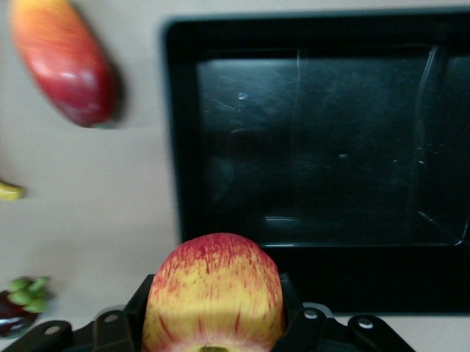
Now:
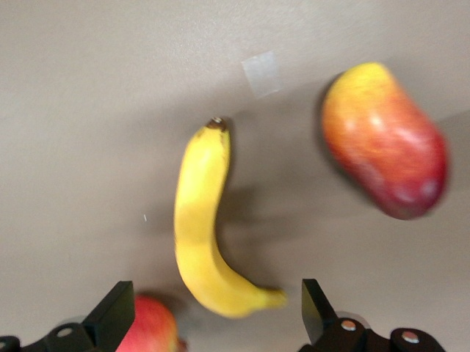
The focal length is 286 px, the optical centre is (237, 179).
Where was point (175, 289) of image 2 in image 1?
out of view
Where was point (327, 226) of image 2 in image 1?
[58, 134]
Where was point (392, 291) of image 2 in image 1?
[115, 206]
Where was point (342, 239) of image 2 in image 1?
[71, 148]
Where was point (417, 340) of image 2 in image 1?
on the gripper
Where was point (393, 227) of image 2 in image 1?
[112, 147]
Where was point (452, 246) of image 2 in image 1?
[160, 174]
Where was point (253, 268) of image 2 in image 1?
out of view
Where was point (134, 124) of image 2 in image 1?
out of view
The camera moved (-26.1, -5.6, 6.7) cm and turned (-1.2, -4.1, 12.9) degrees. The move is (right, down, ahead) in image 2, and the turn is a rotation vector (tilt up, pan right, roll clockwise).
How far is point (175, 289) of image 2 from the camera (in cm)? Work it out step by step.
Same point in image 1: out of view, so can't triangulate
Depth ≈ 28.4 cm
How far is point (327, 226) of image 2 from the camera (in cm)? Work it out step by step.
Same point in image 1: (58, 134)
Lens distortion: small
With the camera's turn undone = (58, 134) rotated by (1.2, 4.1, -12.9) degrees = (79, 167)
Shift in x = 79 - 327 = -248 px
Pixels from centre = 79 - 237 = -158 px
Depth = (focal length × move right - pixels from centre × move ahead) / shift = (286 × (-26.1) - (-158) × 6.7) / (-248) = (-7464.6 - (-1058.6)) / (-248) = -6406 / (-248) = 25.8 cm
